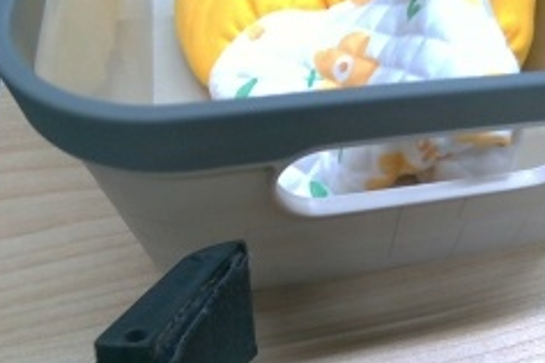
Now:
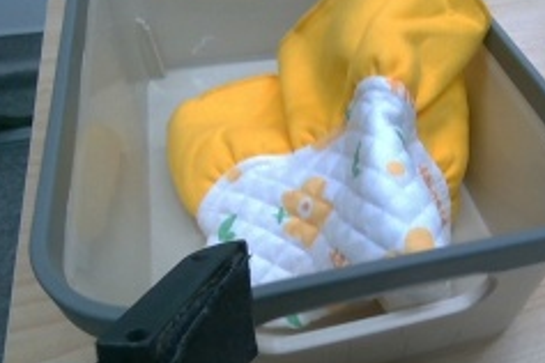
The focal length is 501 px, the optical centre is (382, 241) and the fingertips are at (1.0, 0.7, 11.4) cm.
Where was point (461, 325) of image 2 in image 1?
[529, 212]
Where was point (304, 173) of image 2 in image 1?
[342, 29]
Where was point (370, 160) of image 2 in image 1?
out of view
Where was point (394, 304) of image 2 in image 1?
[451, 175]
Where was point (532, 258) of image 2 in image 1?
out of view
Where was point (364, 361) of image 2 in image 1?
[407, 253]
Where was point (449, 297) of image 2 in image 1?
[523, 169]
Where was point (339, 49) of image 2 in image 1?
out of view
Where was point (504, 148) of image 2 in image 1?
out of view
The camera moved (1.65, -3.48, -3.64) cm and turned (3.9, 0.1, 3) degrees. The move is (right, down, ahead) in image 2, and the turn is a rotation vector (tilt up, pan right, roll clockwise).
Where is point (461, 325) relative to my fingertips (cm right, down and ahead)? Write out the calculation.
Match in image 1: (529, 212)
Lens distortion: small
Without the rotation = (529, 212) rotated by (-3.9, -0.1, -3) degrees = (527, 239)
Parallax in y = 239 - 325 = -86 px
Pixels from centre = 239 - 241 = -2 px
Depth = (focal length × move down - pixels from centre × move ahead) / parallax = (501 × (-3.48) - (-2) × (-3.64)) / (-86) = (-1743.48 - 7.28) / (-86) = -1750.76 / (-86) = 20.4 cm
Right of the camera = (x - centre x) × depth / focal length = (461 - 382) × 20.4 / 501 = 3.2 cm
Down from the camera = (y - centre y) × depth / focal length = (325 - 241) × 20.4 / 501 = 3.4 cm
Offset = (right, down, depth) - fingertips = (3.2, 3.4, 20.4) - (1.0, 0.7, 11.4) = (2.2, 2.7, 9.0) cm
Would the fingertips close on that exact spot? no
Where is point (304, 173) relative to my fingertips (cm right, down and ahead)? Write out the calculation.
Match in image 1: (342, 29)
Lens distortion: small
Without the rotation = (342, 29) rotated by (-3.9, -0.1, -3) degrees = (332, 70)
Parallax in y = 70 - 173 = -103 px
Pixels from centre = 70 - 241 = -171 px
Depth = (focal length × move down - pixels from centre × move ahead) / parallax = (501 × (-3.48) - (-171) × (-3.64)) / (-103) = (-1743.48 - 622.44) / (-103) = -2365.92 / (-103) = 23.0 cm
Right of the camera = (x - centre x) × depth / focal length = (304 - 382) × 23.0 / 501 = -3.6 cm
Down from the camera = (y - centre y) × depth / focal length = (173 - 241) × 23.0 / 501 = -3.1 cm
Offset = (right, down, depth) - fingertips = (-3.6, -3.1, 23.0) - (1.0, 0.7, 11.4) = (-4.6, -3.8, 11.6) cm
Would the fingertips close on that exact spot? no
